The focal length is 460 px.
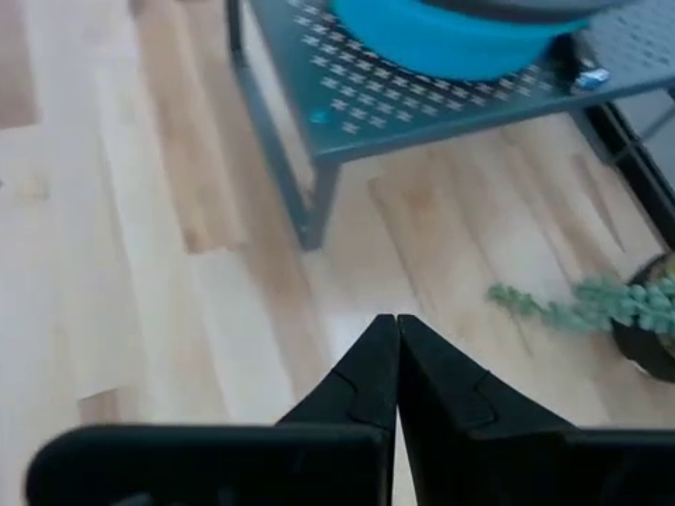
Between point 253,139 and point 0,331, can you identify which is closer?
point 0,331

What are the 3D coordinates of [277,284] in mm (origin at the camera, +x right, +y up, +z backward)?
(-45, -24, -346)

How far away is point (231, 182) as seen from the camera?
37.6 cm

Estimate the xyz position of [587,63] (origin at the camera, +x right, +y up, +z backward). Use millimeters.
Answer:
(148, 112, -263)

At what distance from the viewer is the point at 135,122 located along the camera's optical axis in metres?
0.387

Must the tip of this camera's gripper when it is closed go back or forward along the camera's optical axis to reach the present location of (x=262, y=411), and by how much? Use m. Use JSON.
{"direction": "forward", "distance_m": 0.200}

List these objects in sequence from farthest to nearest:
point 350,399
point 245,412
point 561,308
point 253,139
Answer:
1. point 253,139
2. point 561,308
3. point 245,412
4. point 350,399

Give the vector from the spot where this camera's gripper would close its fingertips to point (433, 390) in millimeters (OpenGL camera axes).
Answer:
(0, -2, 39)

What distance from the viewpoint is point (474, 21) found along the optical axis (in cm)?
19.6

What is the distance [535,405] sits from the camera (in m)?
0.063

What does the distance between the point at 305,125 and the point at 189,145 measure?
0.181 meters

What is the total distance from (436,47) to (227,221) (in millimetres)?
209

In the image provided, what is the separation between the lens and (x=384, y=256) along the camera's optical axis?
0.366 meters

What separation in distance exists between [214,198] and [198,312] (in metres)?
0.094

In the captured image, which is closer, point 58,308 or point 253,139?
point 58,308

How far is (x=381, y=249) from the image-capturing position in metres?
0.368

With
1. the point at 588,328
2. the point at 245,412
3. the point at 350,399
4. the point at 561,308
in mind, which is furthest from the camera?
the point at 561,308

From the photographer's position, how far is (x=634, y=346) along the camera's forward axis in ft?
1.061

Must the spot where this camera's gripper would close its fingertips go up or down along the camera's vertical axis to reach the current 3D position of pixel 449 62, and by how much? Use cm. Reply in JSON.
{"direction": "up", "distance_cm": 11.7}

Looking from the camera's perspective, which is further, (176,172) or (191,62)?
(191,62)

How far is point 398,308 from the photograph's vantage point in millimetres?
350

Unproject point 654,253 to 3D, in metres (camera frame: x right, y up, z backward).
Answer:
(0.286, -0.001, -0.399)

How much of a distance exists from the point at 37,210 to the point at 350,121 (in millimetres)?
256

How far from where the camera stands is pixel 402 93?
256 millimetres

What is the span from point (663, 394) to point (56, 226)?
0.482m

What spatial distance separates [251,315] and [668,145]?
1.849m

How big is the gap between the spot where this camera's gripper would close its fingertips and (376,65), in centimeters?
19.9
